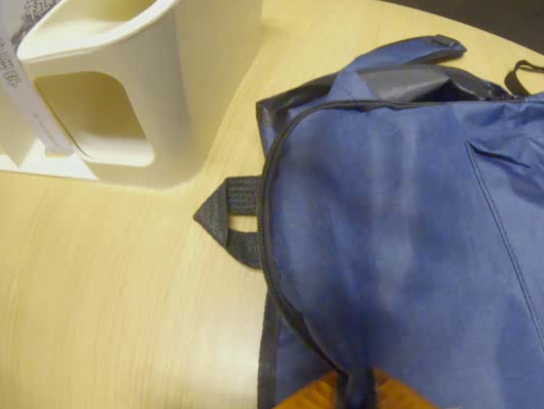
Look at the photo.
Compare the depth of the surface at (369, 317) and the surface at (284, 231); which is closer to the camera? surface at (369, 317)
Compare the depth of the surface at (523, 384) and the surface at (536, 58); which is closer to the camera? surface at (523, 384)
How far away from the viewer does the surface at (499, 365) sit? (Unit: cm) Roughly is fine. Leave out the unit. 14
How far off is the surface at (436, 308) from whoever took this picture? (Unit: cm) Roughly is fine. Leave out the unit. 16
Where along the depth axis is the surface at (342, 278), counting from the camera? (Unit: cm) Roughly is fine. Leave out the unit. 18
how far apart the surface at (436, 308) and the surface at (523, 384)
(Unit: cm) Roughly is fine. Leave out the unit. 8
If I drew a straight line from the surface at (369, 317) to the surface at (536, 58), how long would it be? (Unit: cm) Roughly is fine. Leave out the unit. 58
